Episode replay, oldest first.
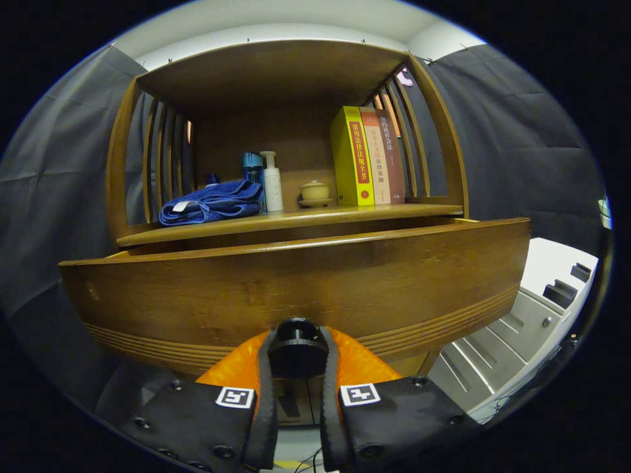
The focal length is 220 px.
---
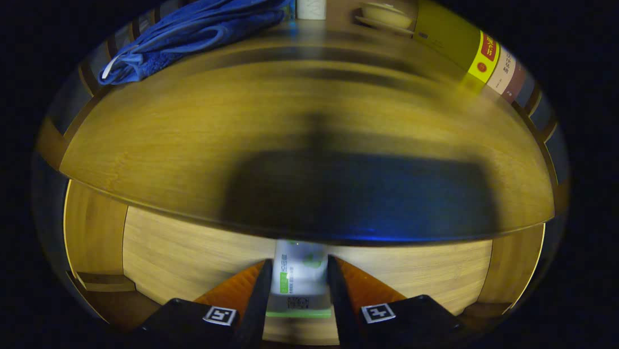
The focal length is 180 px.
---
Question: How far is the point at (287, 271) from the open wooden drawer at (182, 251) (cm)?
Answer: 11.0 cm.

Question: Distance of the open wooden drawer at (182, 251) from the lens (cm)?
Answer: 13.6 cm.

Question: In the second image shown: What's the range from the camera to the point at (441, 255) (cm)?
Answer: 13.3 cm.

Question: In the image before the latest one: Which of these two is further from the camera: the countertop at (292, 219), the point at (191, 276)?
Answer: The countertop at (292, 219).

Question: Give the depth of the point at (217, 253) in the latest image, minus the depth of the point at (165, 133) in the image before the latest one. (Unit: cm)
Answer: -23.0 cm.

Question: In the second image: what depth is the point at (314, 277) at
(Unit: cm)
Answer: 12.1 cm.

